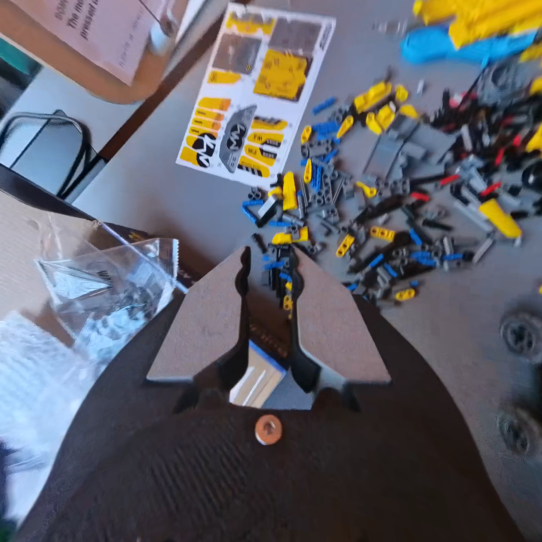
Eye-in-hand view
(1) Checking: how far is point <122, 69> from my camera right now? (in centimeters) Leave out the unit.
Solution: 19
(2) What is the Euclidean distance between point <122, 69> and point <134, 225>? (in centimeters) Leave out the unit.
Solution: 15
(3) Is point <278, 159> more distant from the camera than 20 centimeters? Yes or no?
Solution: Yes.
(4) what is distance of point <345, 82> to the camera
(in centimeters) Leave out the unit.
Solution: 24
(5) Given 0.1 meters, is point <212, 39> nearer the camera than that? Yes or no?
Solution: No.
